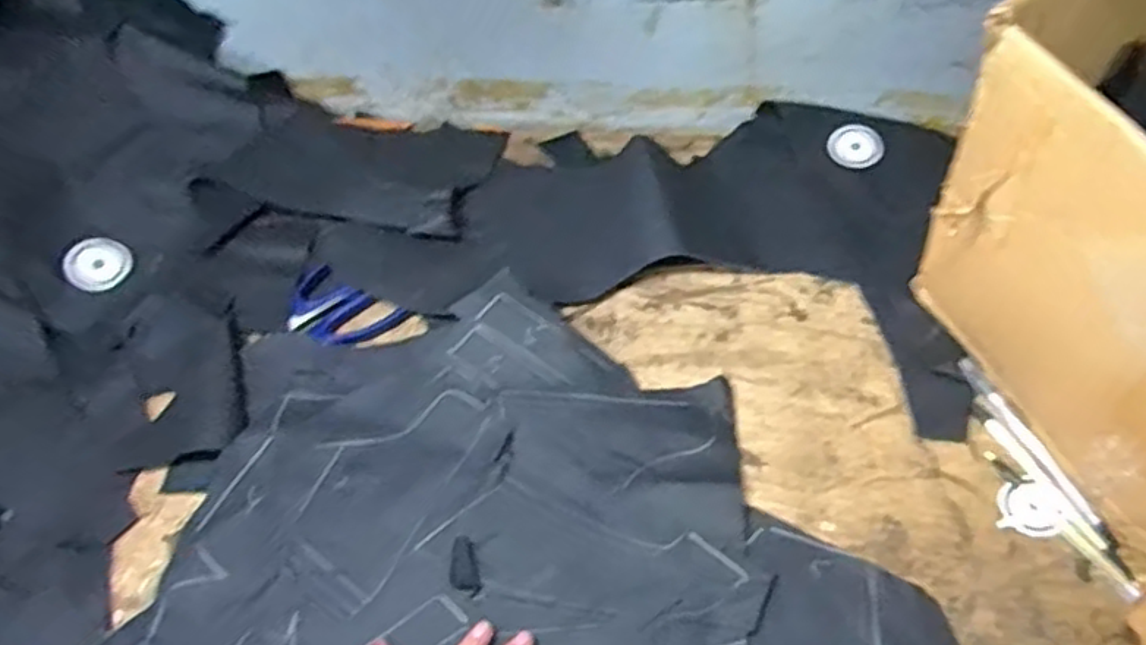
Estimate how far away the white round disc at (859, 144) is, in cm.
68.3
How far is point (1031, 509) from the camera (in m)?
0.517
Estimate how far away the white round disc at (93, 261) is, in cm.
63.9
